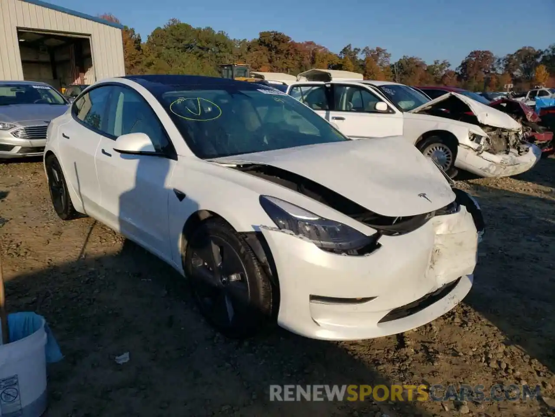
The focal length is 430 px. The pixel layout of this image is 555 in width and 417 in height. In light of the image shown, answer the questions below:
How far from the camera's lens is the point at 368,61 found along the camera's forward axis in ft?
175

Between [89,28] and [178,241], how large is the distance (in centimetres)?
1919

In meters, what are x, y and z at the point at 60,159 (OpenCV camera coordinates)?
(-2.13, -0.48, 4.22)

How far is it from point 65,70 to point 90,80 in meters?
5.84

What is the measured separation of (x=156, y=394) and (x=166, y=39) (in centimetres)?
5492

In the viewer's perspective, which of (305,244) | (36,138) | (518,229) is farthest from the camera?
(36,138)

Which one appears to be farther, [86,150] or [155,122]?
[86,150]

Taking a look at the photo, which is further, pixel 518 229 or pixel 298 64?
pixel 298 64

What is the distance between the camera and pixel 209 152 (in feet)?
9.27

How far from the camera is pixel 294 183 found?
254cm

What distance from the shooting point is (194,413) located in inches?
82.4

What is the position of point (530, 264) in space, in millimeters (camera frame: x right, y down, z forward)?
(2211, 486, 3752)

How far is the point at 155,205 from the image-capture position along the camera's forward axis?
115 inches

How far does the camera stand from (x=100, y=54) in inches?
750

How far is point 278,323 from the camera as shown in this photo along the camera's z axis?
7.59 ft

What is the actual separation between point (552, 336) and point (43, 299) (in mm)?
3439

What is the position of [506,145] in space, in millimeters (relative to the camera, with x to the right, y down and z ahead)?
(3726, -1021, 7008)

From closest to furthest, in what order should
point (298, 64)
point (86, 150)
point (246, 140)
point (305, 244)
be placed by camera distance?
point (305, 244), point (246, 140), point (86, 150), point (298, 64)

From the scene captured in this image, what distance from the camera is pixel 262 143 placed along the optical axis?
3070 mm

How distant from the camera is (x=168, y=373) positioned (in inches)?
92.9

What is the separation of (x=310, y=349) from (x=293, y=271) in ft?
2.25

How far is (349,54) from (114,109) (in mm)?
57810
